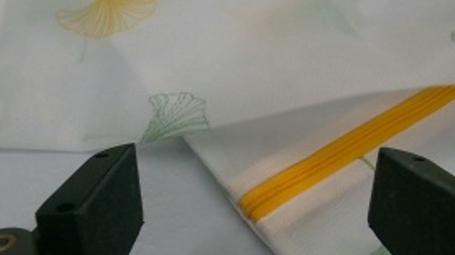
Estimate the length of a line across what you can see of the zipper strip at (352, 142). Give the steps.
Real size ≈ 1.3 cm
Opposite edges: (346, 132), (362, 157)
Size in pixels = √((362 − 346)² + (157 − 132)²) = 30 px
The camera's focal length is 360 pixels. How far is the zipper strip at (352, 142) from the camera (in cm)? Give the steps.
Depth = focal length × real size / size in pixels = 360 × 1.3 / 30 = 15.6 cm
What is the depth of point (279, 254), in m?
0.130
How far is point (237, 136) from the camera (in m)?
0.158
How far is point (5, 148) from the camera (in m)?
0.169
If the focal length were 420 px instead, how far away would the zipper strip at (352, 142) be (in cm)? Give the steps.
Depth = focal length × real size / size in pixels = 420 × 1.3 / 30 = 18.2 cm
